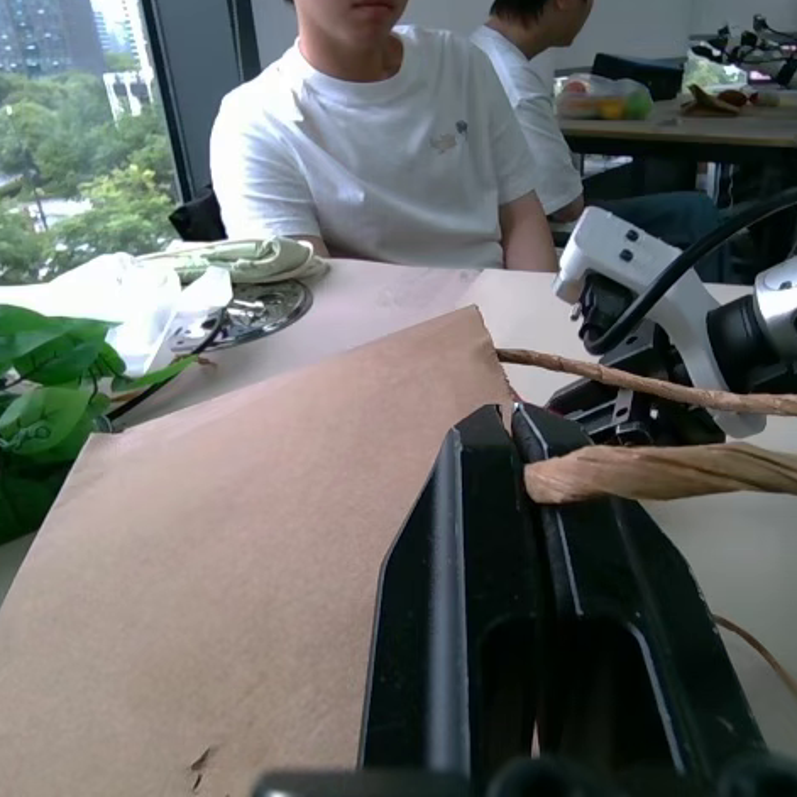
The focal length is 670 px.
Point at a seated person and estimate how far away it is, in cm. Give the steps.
Position in the image: (373, 136)
Edges: (216, 115), (522, 130)
Size in pixels = √((522 - 216)² + (130 - 115)²) = 306 px
True size ≈ 40.2 cm
Distance = focal length × true size / size in pixels = 670 × 40.2 / 306 = 88.0 cm
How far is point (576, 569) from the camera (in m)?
0.062
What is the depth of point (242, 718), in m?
0.105
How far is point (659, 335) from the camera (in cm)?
28.4
